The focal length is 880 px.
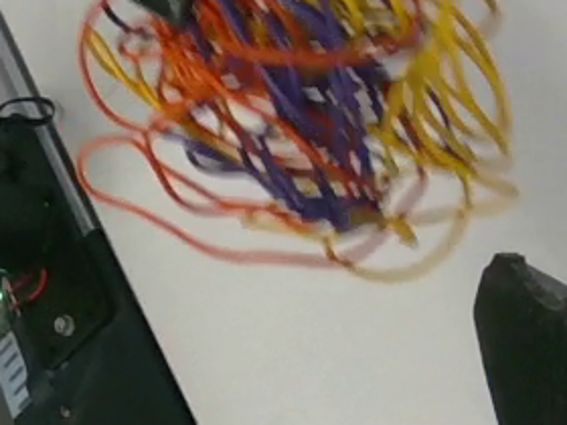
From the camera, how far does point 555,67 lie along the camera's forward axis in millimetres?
438

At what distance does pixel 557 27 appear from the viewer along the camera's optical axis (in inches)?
17.37

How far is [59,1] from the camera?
672mm

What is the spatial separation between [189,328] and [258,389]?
0.063 meters

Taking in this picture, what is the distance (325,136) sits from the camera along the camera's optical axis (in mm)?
190

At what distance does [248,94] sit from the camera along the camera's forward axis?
0.193m

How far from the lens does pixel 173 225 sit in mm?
557

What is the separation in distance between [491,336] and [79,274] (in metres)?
0.474

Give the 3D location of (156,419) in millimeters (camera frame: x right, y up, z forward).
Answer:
(-77, -125, 531)

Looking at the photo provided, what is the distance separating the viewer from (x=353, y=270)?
1.565 ft

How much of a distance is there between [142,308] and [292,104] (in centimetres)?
38.8

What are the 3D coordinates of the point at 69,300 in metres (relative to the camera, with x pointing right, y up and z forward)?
(-0.145, -0.059, 0.586)

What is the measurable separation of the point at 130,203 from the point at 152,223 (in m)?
0.026

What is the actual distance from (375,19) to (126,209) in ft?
1.370

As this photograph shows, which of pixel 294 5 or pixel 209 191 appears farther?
pixel 209 191

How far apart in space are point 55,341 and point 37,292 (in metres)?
0.040

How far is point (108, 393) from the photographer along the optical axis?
1.829 ft

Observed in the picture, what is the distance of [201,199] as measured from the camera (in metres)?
0.547

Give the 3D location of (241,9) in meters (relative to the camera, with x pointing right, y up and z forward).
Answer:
(-0.009, 0.045, 0.189)
